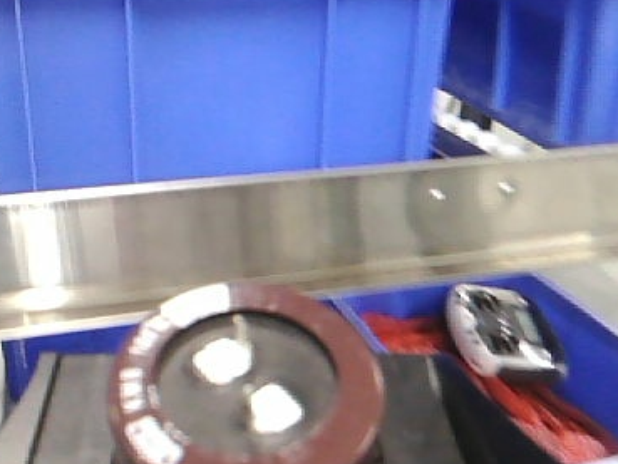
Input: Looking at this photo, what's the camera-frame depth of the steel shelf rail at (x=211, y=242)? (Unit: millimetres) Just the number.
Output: 601
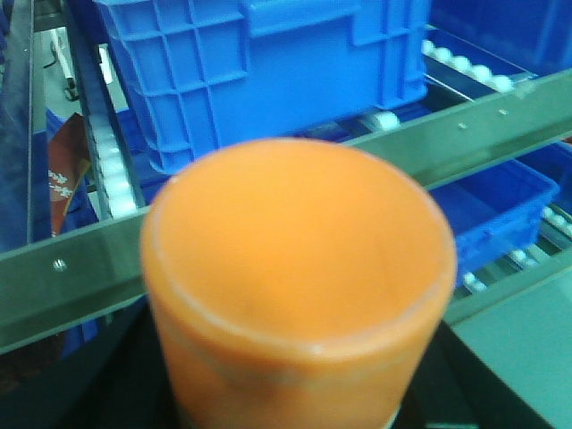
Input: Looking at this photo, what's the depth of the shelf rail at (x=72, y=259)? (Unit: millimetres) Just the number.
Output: 357
